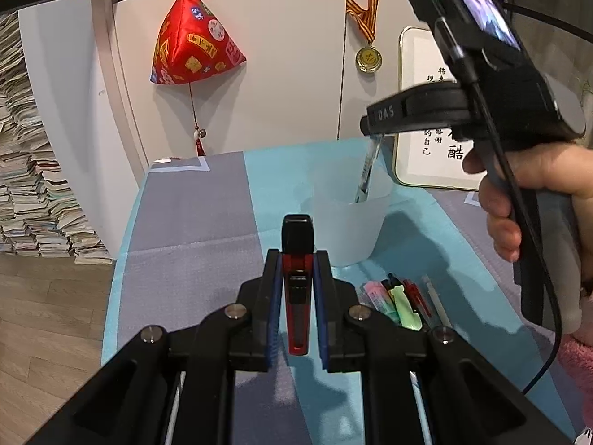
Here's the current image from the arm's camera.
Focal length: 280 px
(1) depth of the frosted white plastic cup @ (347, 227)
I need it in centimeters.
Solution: approximately 24.5 cm
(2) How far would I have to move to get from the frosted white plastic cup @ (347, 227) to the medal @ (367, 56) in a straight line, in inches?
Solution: approximately 19.6 in
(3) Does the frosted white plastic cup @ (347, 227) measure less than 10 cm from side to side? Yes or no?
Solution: yes
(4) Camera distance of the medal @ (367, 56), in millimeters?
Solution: approximately 583 mm
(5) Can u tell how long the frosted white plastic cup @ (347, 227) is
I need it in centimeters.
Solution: approximately 11.0 cm
